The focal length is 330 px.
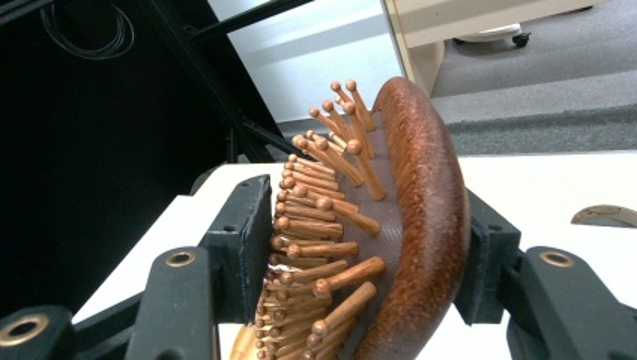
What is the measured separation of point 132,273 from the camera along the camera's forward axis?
0.44 meters

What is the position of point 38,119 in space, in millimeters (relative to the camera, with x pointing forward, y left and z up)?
(1057, 911, 198)

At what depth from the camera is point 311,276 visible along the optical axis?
0.09 metres

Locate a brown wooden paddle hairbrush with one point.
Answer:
[406, 225]

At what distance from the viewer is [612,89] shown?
1130 mm

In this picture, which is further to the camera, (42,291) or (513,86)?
(513,86)

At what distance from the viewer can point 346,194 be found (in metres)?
0.10

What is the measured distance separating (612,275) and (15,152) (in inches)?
55.17

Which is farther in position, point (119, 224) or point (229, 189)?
point (119, 224)

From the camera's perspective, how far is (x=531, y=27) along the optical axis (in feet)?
5.22

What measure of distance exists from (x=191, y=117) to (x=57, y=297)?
0.84 metres

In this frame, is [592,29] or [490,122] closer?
[490,122]

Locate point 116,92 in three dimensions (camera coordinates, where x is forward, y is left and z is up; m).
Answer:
(1.235, 0.766, 0.334)

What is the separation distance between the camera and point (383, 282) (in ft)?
0.27

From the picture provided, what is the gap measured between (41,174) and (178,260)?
133.3 centimetres

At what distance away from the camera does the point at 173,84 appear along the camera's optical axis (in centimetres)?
138.6

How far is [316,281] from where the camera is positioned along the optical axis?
0.09m

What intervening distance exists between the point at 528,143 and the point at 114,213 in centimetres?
154.9
